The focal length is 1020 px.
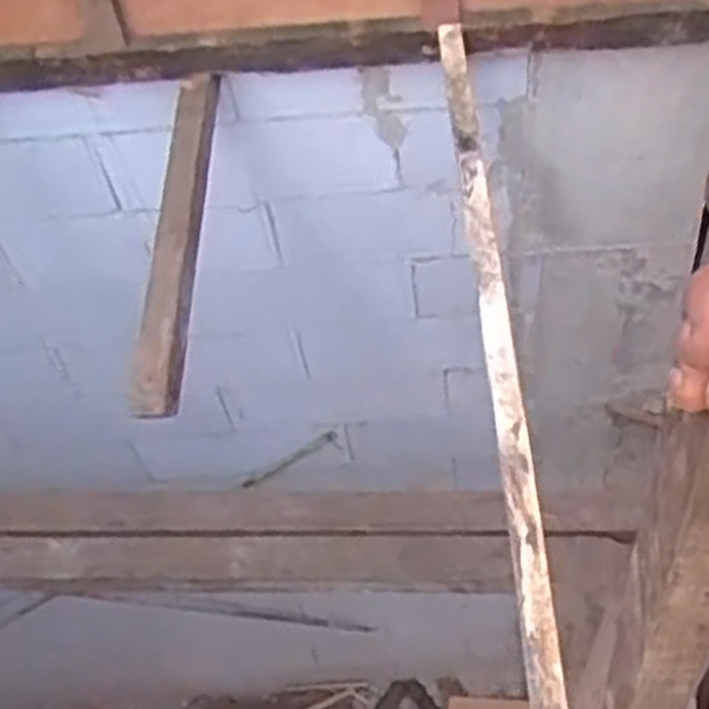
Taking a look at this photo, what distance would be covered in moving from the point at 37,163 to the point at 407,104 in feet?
2.368

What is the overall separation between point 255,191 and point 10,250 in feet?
1.785

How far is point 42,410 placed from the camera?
8.474ft

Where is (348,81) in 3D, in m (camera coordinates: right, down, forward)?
(-0.007, -0.489, 1.886)

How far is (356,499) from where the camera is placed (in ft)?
7.343

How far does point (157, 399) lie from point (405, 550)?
925mm

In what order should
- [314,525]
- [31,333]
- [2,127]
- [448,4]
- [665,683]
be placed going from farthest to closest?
[31,333]
[314,525]
[2,127]
[448,4]
[665,683]

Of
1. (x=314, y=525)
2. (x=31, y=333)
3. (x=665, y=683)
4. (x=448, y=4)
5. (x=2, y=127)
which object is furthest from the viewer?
(x=31, y=333)

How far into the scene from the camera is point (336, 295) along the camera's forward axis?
2339mm

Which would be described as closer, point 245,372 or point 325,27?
point 325,27

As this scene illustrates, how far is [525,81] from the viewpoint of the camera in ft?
6.113

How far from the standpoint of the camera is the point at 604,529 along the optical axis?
6.981 feet

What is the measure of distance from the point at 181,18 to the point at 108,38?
13.0cm

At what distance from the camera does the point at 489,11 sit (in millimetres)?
1764

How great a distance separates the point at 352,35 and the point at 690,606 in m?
1.464

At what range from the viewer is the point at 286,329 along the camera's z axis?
2.425m

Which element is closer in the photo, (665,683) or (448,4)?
(665,683)

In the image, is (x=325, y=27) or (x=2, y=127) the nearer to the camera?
(x=325, y=27)

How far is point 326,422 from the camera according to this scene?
2652 millimetres

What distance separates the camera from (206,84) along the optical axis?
6.118ft

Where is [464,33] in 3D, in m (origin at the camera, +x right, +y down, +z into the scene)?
(0.190, -0.544, 1.762)

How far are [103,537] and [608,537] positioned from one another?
3.614ft

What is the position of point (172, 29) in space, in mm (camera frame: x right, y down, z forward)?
(-304, -550, 1819)
